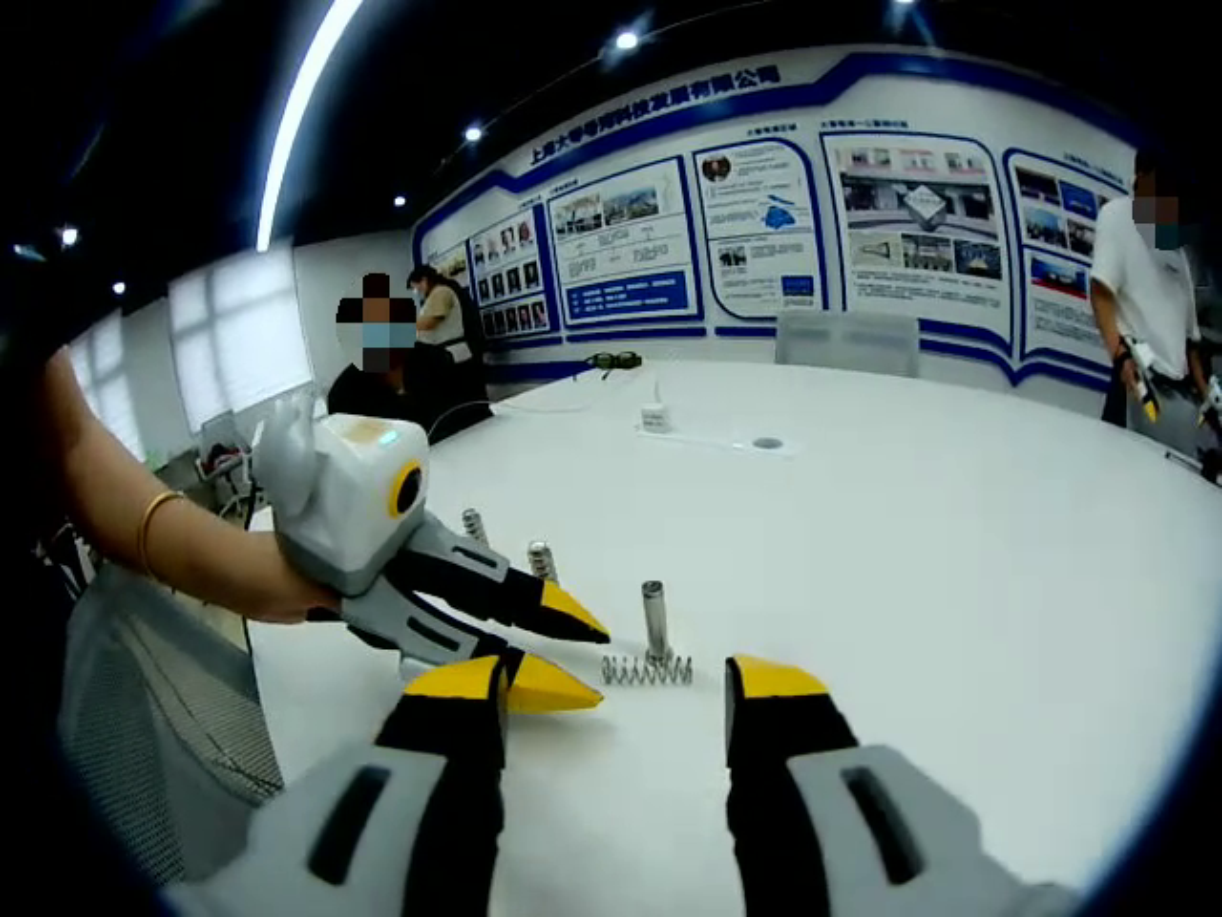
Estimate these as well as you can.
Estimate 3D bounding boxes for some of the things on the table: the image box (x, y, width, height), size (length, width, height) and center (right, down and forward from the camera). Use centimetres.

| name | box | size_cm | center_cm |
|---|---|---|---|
| silver metal cylinder | [642, 581, 30, 82] | [1.4, 0.5, 5.7] | [2.5, 9.4, 20.6] |

